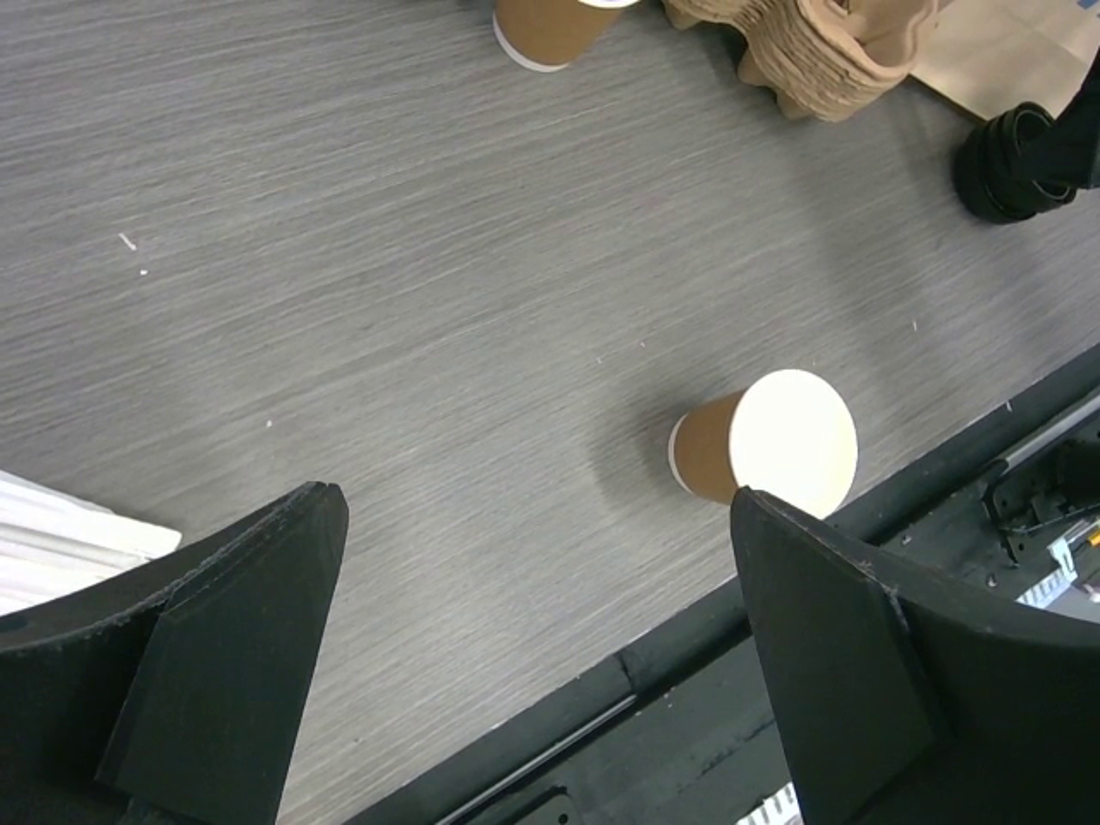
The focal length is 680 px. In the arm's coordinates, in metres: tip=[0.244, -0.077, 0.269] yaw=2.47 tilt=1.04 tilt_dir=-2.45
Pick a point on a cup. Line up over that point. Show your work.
Cup: pixel (777, 437)
Going straight down, the gripper lands at: (394, 499)
Offset right in the picture ≈ 0.198 m
Offset up in the picture ≈ 0.034 m
Picture right, in the arm's axes = (cos(yaw), sin(yaw)) = (cos(2.47), sin(2.47)) = (-0.783, 0.622)
Picture up, in the arm's axes = (-sin(yaw), cos(yaw)) = (-0.622, -0.783)
Move = offset right * picture right + offset up * picture up = 0.198 * (-0.783, 0.622) + 0.034 * (-0.622, -0.783) = (-0.176, 0.097) m
New position = tip + move = (0.244, -0.077) + (-0.176, 0.097) = (0.068, 0.020) m
Distance to move = sqrt((-0.176)^2 + 0.097^2) = 0.201 m
Lined up already (within 0.02 m)? 0.201 >= 0.02, so no
